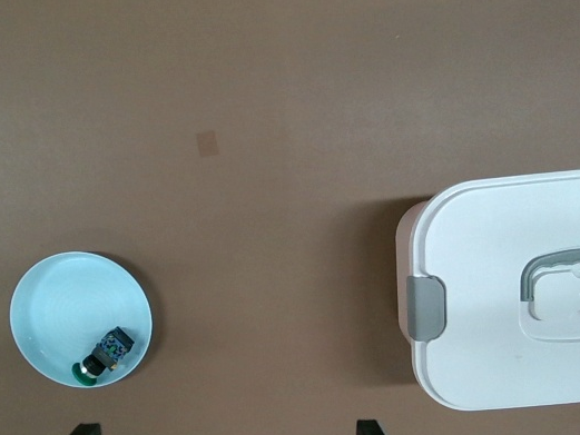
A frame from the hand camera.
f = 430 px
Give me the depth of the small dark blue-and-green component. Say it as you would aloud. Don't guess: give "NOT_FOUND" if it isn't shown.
Fifty-six centimetres.

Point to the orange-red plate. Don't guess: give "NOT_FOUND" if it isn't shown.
NOT_FOUND

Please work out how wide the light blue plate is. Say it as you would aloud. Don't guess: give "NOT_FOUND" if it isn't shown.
Nineteen centimetres.

